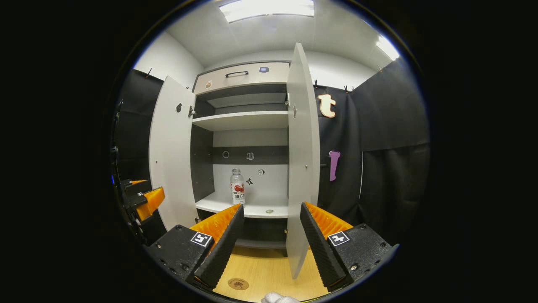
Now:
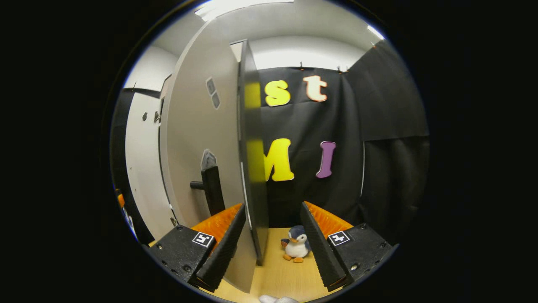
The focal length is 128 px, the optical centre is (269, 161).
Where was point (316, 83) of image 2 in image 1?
[327, 101]
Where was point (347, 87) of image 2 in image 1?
[352, 106]
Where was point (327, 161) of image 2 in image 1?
[333, 168]
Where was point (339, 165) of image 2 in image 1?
[342, 171]
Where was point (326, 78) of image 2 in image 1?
[335, 97]
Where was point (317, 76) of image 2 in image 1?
[329, 95]
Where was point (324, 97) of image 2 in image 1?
[333, 113]
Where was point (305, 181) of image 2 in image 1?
hidden
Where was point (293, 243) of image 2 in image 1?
hidden
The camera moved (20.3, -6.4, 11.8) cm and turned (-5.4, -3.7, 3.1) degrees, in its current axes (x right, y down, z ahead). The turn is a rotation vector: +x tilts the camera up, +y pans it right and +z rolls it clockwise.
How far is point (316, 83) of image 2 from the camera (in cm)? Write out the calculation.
In image 1: (327, 101)
Lens distortion: too large to triangulate
Depth by eye ~ 73.2 cm
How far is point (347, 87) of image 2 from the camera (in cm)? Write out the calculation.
In image 1: (352, 106)
Lens distortion: too large to triangulate
Depth by eye ~ 68.7 cm
